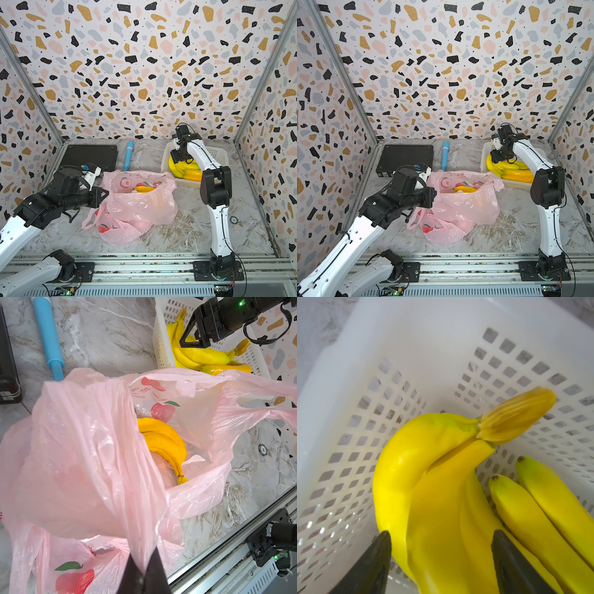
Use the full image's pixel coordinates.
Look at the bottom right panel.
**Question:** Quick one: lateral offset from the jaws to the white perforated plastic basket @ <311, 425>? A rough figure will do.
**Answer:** It's 6 centimeters to the left.

